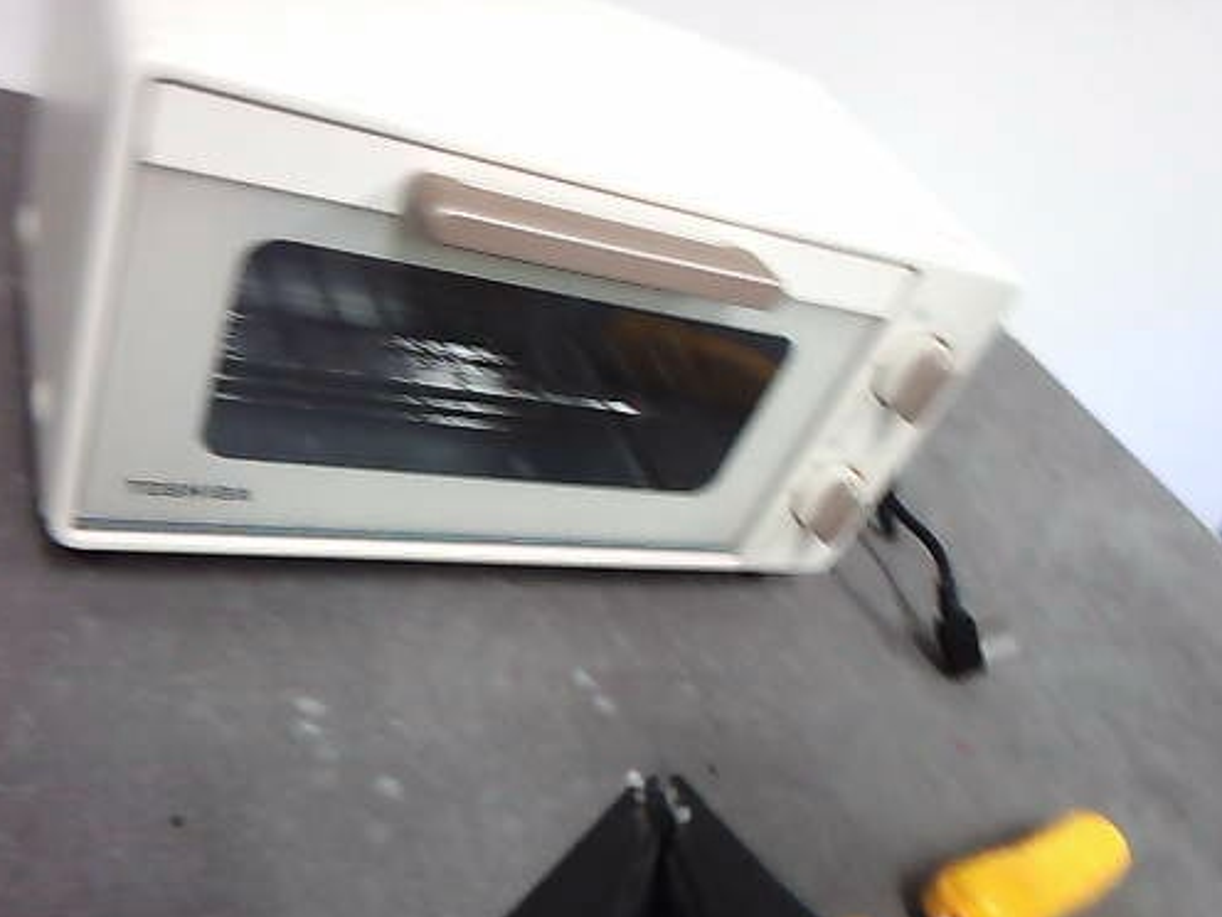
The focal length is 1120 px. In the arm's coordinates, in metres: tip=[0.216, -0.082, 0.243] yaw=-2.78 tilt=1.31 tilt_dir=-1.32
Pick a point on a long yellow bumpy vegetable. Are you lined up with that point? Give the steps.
Long yellow bumpy vegetable: at (994, 900)
Going straight down, the gripper lands: below the image
Offset right in the image ≈ 0.230 m
Offset up in the image ≈ 0.206 m
Image right, in the arm's axes = (cos(yaw), sin(yaw)) = (cos(-2.78), sin(-2.78)) = (-0.935, -0.354)
Image up, in the arm's axes = (-sin(yaw), cos(yaw)) = (0.354, -0.935)
Move = offset right × image right + offset up × image up = 0.230 × (-0.935, -0.354) + 0.206 × (0.354, -0.935) = (-0.142, -0.274) m
Target = tip + move = (0.216, -0.082) + (-0.142, -0.274) = (0.074, -0.356) m
Distance to move = √((-0.142)² + (-0.274)²) = 0.309 m
Lined up (within 0.02 m)? 0.309 ≥ 0.02, so no
